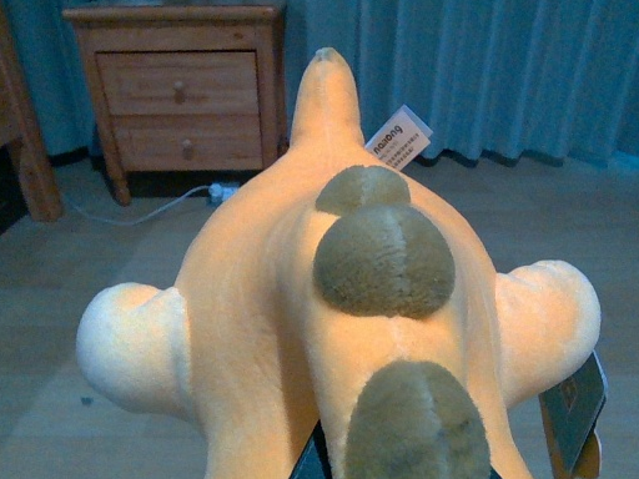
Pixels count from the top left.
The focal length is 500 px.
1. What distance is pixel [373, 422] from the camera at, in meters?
0.063
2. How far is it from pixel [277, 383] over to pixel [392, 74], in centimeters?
156.7
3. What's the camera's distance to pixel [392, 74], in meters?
1.564
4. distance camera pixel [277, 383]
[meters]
0.114
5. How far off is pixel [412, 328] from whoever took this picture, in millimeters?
71
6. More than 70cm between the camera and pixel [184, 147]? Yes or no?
Yes.
